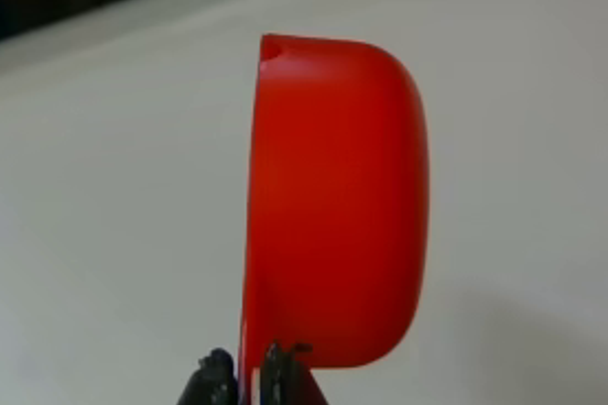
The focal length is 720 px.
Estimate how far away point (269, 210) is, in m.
0.104
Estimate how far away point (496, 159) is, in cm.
42.2
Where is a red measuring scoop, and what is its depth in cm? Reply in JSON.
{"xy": [338, 177], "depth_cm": 10.5}
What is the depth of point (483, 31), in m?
0.398
